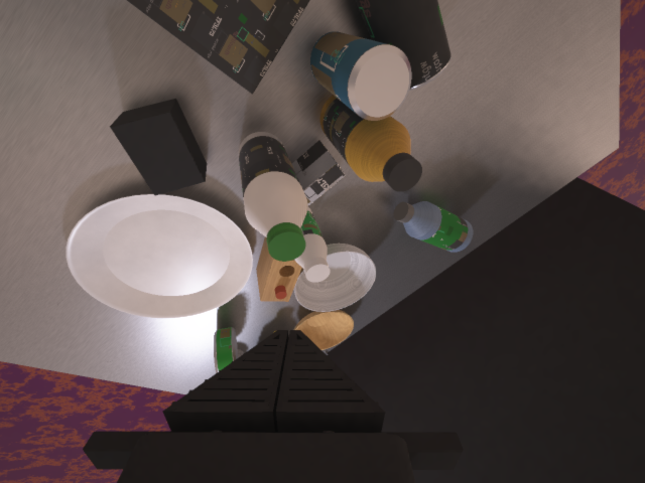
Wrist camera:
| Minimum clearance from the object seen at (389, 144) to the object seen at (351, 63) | 0.7cm |
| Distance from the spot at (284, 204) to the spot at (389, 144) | 10.4cm |
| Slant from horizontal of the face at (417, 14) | 1 deg |
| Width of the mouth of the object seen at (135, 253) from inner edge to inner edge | 22.7cm |
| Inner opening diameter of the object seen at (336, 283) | 13.5cm |
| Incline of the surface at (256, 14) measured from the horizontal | 0 deg |
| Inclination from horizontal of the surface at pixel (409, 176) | 0 deg |
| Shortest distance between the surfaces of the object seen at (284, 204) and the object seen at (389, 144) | 5.2cm |
